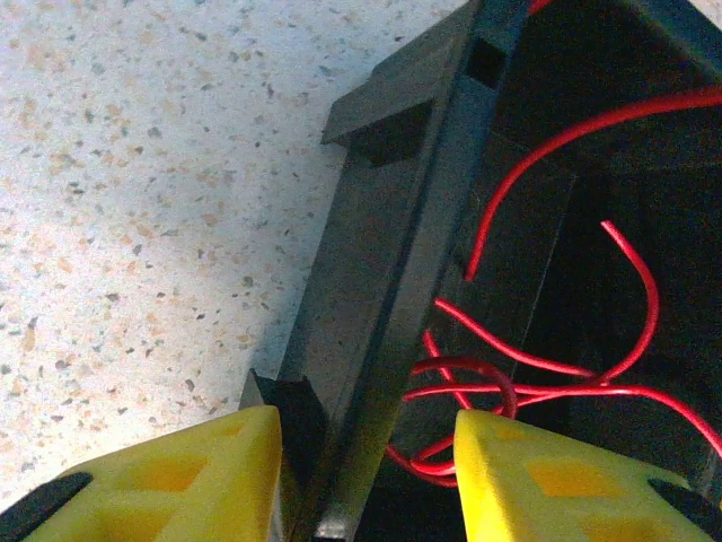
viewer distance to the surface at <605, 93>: 124 mm
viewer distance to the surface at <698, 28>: 103 mm
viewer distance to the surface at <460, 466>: 88 mm
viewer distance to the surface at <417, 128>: 91 mm
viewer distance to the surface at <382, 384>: 77 mm
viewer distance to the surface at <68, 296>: 124 mm
